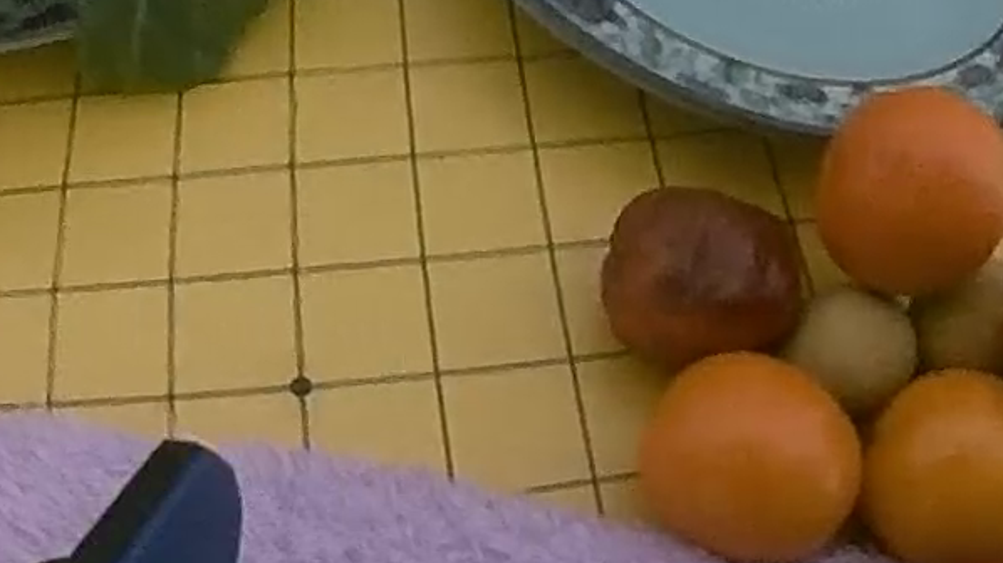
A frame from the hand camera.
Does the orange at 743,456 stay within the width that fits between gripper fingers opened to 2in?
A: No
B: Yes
B
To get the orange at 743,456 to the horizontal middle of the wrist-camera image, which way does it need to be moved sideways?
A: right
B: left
B
